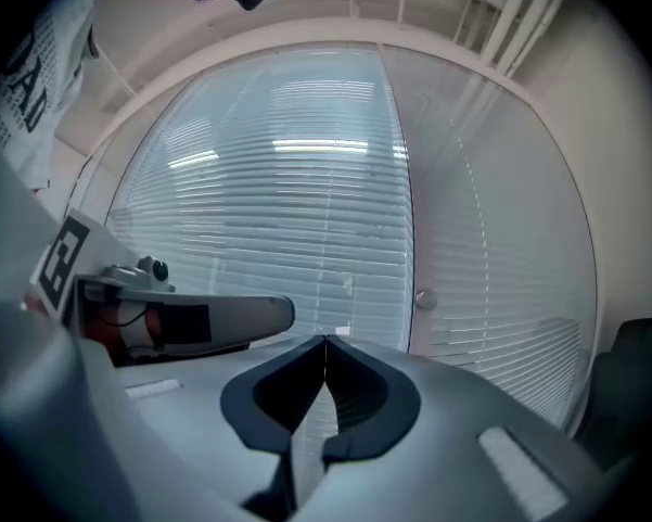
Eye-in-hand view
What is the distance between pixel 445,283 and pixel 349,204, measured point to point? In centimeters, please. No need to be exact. 22 centimeters.
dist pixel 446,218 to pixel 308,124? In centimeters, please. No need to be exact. 38 centimeters.
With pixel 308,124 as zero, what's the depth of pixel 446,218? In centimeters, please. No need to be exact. -6 centimeters.
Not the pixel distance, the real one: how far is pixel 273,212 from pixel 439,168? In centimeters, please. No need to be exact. 36 centimeters.
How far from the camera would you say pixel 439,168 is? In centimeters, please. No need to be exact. 29 centimeters.
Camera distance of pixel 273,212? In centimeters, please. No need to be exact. 30 centimeters.
